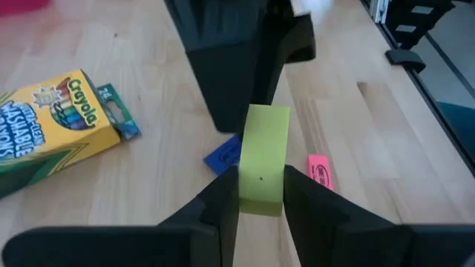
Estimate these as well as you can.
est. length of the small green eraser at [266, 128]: 4.8 cm
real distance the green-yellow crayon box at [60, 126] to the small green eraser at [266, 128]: 16.4 cm
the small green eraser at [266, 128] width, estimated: 1.9 cm
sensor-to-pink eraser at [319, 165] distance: 22.3 cm
